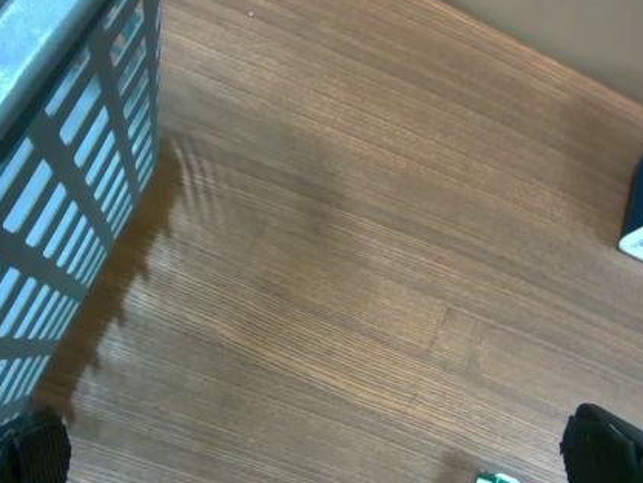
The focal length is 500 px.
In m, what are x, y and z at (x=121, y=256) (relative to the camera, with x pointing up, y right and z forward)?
(-0.012, -0.153, 0.378)

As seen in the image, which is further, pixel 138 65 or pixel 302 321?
pixel 302 321

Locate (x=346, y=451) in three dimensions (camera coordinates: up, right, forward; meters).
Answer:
(-0.158, 0.018, 0.372)

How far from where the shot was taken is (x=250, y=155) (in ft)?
1.373

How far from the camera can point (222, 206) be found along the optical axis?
1.324 ft

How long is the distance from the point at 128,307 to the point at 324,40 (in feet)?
0.945

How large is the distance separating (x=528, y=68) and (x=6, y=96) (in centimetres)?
48.3

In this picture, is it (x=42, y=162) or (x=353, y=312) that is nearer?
(x=42, y=162)

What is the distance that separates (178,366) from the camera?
366 millimetres

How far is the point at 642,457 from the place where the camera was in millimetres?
72

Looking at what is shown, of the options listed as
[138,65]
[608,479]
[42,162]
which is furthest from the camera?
[138,65]

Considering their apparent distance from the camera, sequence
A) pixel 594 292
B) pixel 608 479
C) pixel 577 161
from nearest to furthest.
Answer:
pixel 608 479
pixel 594 292
pixel 577 161

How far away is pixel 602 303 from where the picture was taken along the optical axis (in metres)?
0.442

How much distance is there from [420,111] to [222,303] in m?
0.245

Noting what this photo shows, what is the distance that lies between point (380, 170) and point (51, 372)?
300 mm

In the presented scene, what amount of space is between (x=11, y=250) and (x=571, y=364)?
419 mm

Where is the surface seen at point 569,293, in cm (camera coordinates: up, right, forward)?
(-4.6, 21.8, 43.8)

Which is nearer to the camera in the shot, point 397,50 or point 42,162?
point 42,162

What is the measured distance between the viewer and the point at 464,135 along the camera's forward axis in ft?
1.512

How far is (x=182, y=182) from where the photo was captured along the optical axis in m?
0.402

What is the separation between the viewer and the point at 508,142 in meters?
0.467

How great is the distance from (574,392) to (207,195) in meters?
0.346

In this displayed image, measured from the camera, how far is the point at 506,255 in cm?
43.7
